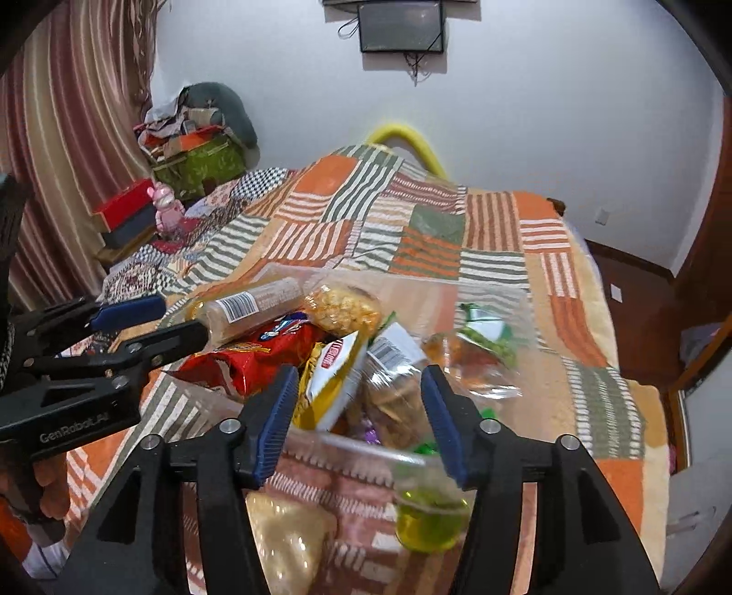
(1) Which is the more distant of the green jelly cup at pixel (428, 522) and the spot at (348, 102)?
Solution: the spot at (348, 102)
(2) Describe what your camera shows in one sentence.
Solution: Black gripper jaws with blue pads are in front of a clear plastic bin full of packaged snacks on a bed with a colourful patchwork-style cover, with a striped curtain and a pale wall behind.
(3) Say how much deeper the spot at (551, 214) sits than the pale packet at pixel (288, 540).
Solution: about 366 millimeters
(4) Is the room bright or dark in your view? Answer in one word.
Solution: Bright
(5) Looking at this photo, would you say the point at pixel (343, 307) is nearer to the camera than the red bag at pixel (256, 353)?
Solution: no
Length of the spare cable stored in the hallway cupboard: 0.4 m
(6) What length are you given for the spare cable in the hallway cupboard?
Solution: The spare cable is 0.4 m long.
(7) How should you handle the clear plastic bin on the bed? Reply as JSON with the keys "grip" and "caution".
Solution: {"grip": "hold the rim firmly and keep it level", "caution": "avoid tipping it, as the items inside could spill out"}
